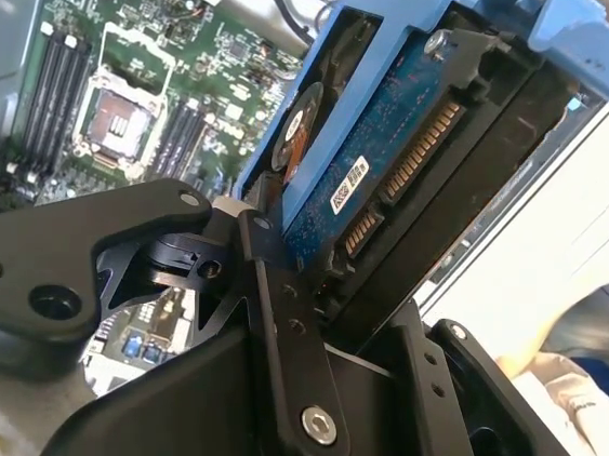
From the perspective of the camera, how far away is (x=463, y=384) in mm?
109

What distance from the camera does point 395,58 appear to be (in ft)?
0.373

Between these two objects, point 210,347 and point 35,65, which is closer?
point 210,347

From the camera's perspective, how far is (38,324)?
0.199 ft

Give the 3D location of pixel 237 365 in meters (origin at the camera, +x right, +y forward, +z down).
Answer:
(-0.012, 0.077, 0.025)

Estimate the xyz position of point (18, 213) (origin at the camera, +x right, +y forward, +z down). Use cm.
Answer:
(-5.2, 7.6, -0.3)

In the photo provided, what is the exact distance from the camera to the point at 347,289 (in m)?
0.105

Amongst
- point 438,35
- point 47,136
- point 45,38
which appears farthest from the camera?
point 47,136

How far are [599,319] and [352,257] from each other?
3.668ft

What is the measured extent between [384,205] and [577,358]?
3.791 ft

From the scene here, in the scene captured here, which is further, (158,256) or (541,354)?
(541,354)

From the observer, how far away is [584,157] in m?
0.496

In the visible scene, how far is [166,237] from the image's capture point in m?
0.100

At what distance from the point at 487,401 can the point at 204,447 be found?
7.2 cm

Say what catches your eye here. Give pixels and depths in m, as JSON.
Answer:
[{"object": "blurred sleeve", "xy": [597, 332], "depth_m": 1.003}]

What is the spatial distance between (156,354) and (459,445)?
0.392 metres

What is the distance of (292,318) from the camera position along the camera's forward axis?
0.278 feet

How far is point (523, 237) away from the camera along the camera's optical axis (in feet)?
1.798
